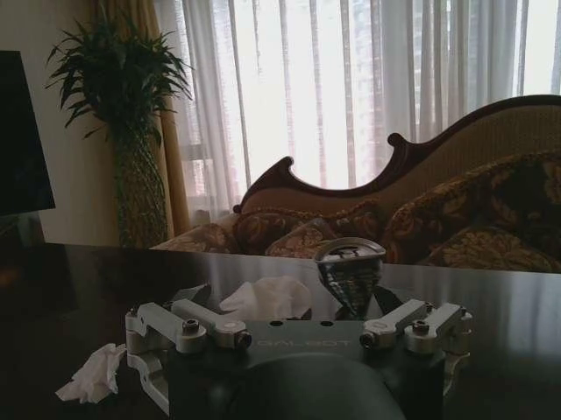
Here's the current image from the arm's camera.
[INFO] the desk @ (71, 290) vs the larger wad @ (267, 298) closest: the larger wad
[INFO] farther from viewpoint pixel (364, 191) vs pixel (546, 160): pixel (364, 191)
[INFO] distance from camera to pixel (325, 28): 2.1 meters
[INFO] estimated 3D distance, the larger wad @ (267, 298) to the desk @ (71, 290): 0.3 meters
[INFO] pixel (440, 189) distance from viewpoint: 1.4 meters
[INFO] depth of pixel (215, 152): 2.6 meters
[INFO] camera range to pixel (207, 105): 2.6 meters
